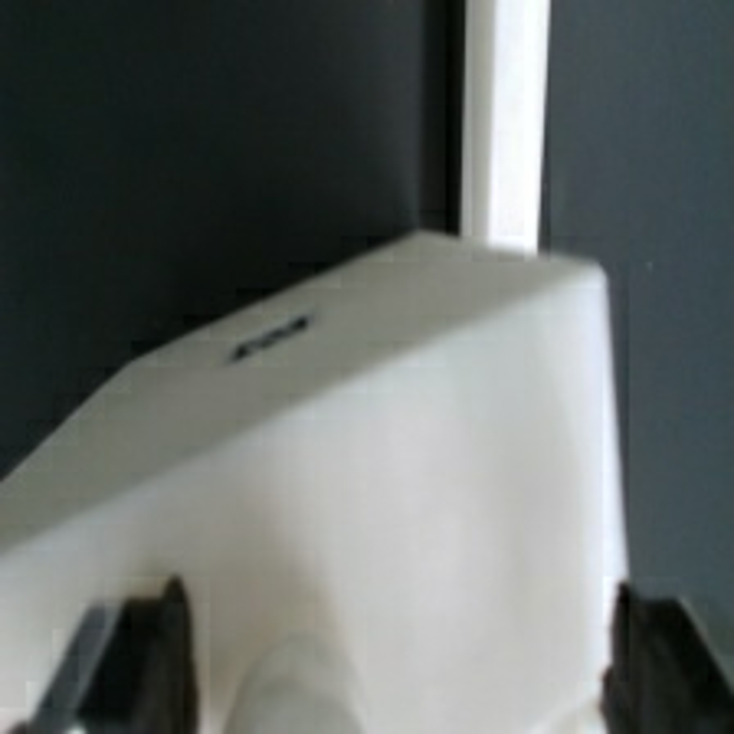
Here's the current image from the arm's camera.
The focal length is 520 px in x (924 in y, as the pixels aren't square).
Q: what depth is the spot at pixel x=434, y=168 at
a. 217mm b. 78mm c. 130mm
A: a
Q: Depth of the spot at pixel x=24, y=440 from the viewer?
a. 53mm b. 203mm c. 27mm d. 104mm
A: b
Q: dist the spot at pixel x=424, y=666 to the spot at pixel x=480, y=362?
a. 60mm b. 38mm
A: b
Q: What's the z-distance of the spot at pixel x=424, y=666 from the camera?
a. 24mm b. 51mm c. 107mm
A: c
Q: Hey, which is nearer the camera, the spot at pixel x=581, y=129 or the spot at pixel x=165, y=555?
a. the spot at pixel x=581, y=129 b. the spot at pixel x=165, y=555
A: b
Q: How far does the camera sit from the spot at pixel x=201, y=545?
a. 30mm b. 98mm c. 54mm
A: b
